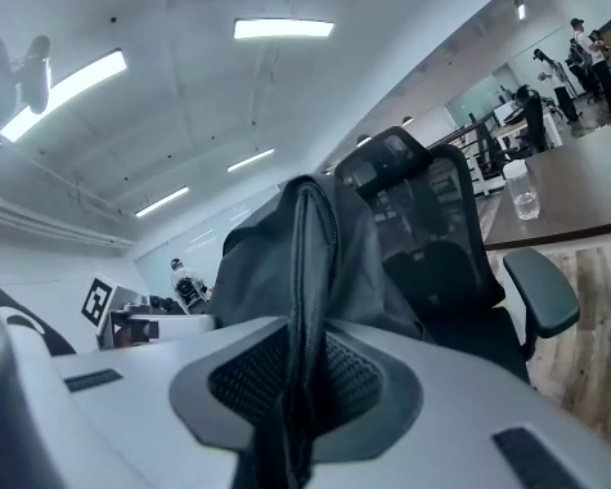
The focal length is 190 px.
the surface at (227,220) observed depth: 4876 millimetres
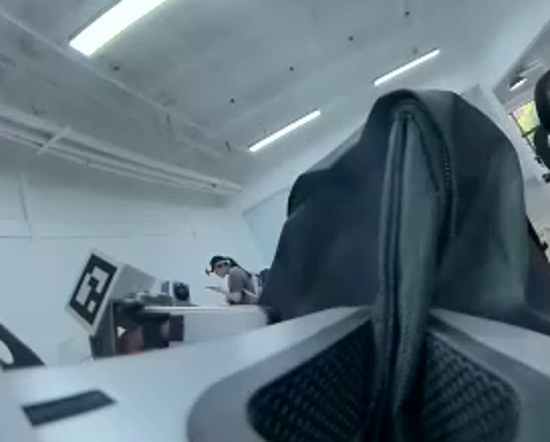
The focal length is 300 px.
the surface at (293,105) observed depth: 5139 millimetres
